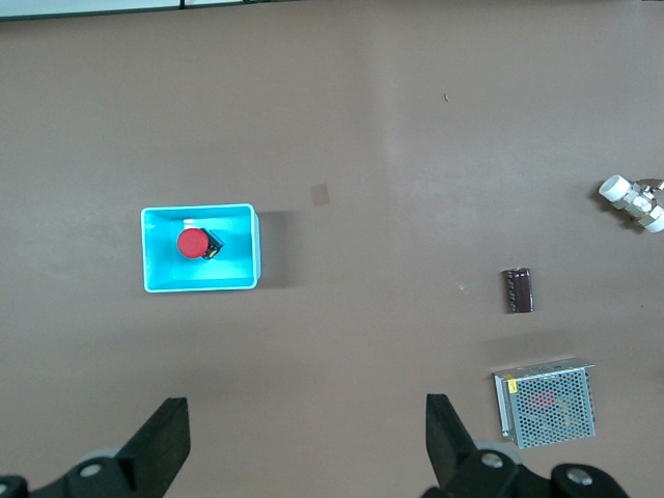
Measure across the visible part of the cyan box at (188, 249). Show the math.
True span ~ 15.0 cm
Opposite edges: (142, 251), (260, 246)
Span in the image = sqrt((260 - 142)**2 + (251 - 246)**2) = 118 px
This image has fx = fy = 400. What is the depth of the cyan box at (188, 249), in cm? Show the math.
Depth = focal length * true span / span in the image = 400 * 15.0 / 118 = 50.8 cm
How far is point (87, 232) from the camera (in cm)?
57.5
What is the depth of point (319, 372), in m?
0.58
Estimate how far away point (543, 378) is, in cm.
55.0
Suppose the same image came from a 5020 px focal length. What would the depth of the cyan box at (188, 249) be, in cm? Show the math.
Depth = focal length * true span / span in the image = 5020 * 15.0 / 118 = 638.1 cm
